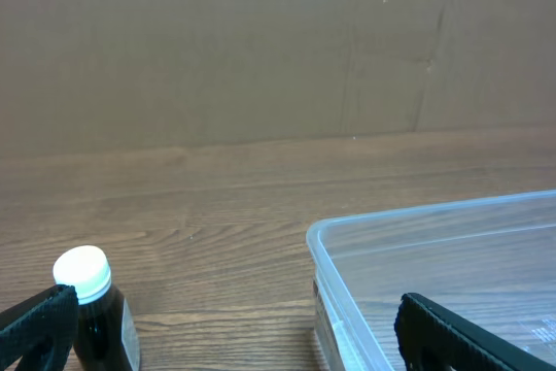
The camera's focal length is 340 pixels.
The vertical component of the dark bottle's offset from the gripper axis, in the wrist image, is 102 millimeters down.
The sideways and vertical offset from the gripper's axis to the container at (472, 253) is 195 millimeters right and 98 millimeters down.
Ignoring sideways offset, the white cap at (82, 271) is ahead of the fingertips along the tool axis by 79 millimeters.
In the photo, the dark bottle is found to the left of the gripper.
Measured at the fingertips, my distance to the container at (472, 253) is 266 millimeters.
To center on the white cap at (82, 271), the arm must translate left.
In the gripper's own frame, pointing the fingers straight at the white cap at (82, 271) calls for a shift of 87 millimeters left and 55 millimeters down.
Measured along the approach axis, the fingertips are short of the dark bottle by 70 millimeters.
